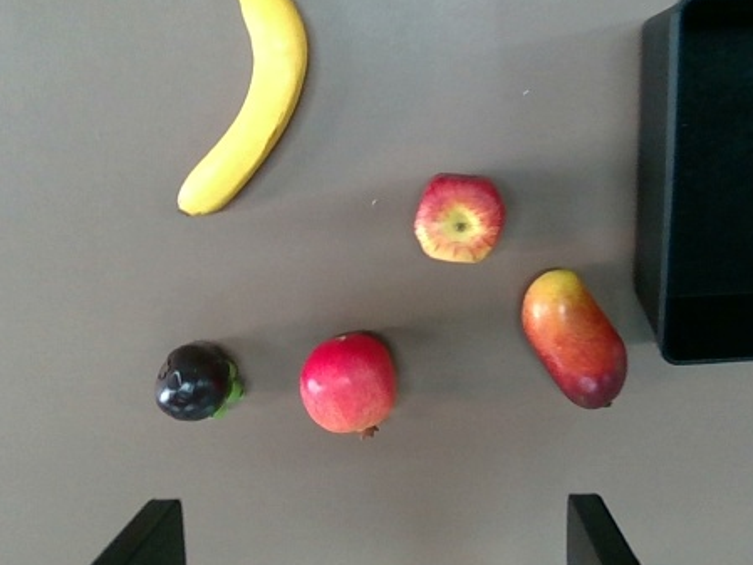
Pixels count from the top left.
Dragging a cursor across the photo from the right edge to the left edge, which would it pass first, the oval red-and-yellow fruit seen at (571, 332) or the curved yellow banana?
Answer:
the oval red-and-yellow fruit
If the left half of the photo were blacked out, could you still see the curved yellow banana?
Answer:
no
